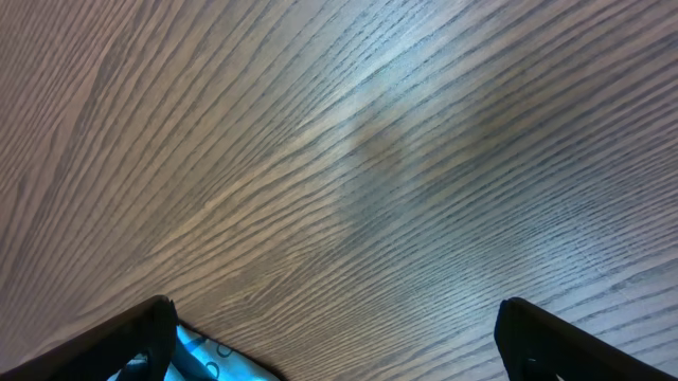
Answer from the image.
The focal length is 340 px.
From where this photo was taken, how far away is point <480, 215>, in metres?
0.191 m

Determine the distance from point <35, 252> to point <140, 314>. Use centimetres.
34.8 cm

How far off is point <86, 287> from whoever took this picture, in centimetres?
32.0 cm

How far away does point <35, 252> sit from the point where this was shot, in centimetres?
32.6 cm

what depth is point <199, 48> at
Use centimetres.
20.8 cm

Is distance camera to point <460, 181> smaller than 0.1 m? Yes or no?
no

